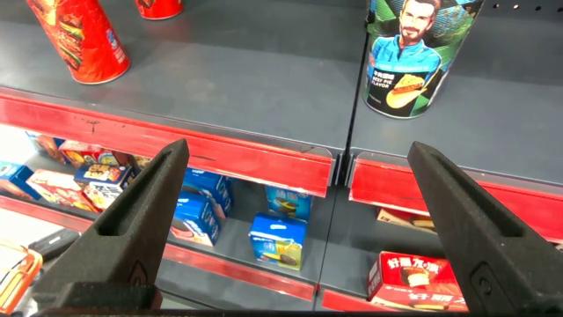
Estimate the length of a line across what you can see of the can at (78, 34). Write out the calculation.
Physical size: about 6.3 cm
Edge pixels: (55, 49), (106, 18)
Size in pixels = sqrt((106 - 55)^2 + (49 - 18)^2) = 60 px
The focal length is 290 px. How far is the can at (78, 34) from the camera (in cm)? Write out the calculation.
Depth = focal length * physical size / size in pixels = 290 * 6.3 / 60 = 30.4 cm
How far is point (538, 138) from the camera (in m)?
0.257
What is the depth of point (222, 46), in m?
0.378
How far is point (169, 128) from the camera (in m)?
0.296
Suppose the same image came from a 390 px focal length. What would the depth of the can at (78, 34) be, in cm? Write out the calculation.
Depth = focal length * physical size / size in pixels = 390 * 6.3 / 60 = 41.0 cm
